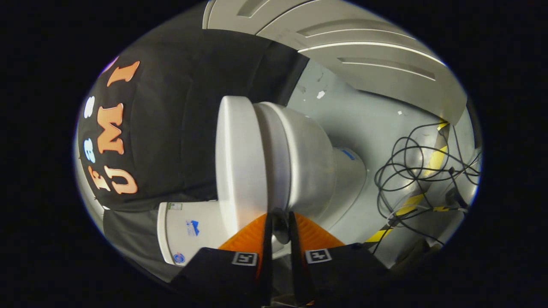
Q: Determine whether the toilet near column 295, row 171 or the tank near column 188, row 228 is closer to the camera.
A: That's the toilet.
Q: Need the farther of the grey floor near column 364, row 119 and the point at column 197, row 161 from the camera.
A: The point at column 197, row 161 is further.
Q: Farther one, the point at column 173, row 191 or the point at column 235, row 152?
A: My answer is the point at column 173, row 191.
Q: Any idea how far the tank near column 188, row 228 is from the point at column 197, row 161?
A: Estimated: 32.5 inches.
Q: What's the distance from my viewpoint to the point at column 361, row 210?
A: Approximately 19.8 inches.
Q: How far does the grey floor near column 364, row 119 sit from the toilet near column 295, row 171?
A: Approximately 24.1 inches.
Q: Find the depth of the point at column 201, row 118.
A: The camera is 35.0 inches from the point at column 201, row 118.
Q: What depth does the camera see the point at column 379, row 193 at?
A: Depth: 17.5 inches.
